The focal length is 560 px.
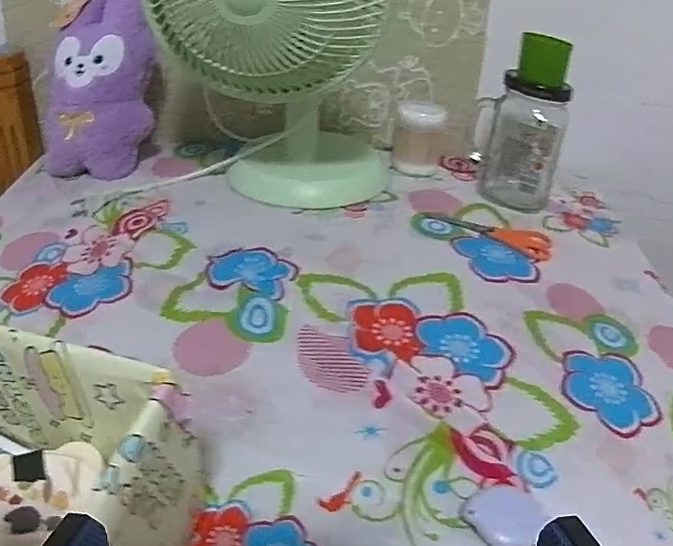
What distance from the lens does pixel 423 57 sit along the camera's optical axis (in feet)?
2.058

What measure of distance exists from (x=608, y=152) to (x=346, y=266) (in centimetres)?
44.8

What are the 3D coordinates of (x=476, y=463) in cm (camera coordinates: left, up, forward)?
(-8.1, -10.6, 29.8)

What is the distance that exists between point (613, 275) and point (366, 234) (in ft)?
0.780

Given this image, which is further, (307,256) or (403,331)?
(307,256)

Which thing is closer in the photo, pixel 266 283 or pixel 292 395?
pixel 292 395

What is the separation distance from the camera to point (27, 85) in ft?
2.014

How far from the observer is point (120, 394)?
22.0 centimetres

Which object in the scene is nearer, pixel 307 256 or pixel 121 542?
pixel 121 542

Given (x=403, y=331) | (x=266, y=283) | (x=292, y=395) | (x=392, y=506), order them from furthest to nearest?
(x=266, y=283)
(x=403, y=331)
(x=292, y=395)
(x=392, y=506)

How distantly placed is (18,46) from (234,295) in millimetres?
494

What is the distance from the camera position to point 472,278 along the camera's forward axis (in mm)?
457

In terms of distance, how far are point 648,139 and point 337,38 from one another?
18.94 inches

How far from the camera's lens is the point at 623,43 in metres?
0.594

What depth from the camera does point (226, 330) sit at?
1.251ft

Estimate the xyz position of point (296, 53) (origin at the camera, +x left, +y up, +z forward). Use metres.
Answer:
(0.031, 0.179, 0.428)

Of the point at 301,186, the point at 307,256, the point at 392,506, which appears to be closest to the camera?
the point at 392,506

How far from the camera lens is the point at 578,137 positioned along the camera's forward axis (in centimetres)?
67.0

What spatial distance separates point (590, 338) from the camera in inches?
15.92

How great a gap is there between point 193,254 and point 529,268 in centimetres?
29.0

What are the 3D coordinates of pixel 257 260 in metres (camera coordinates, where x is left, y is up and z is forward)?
(0.063, 0.010, 0.450)

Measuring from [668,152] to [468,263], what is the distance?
1.404 ft

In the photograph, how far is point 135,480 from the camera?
0.593ft
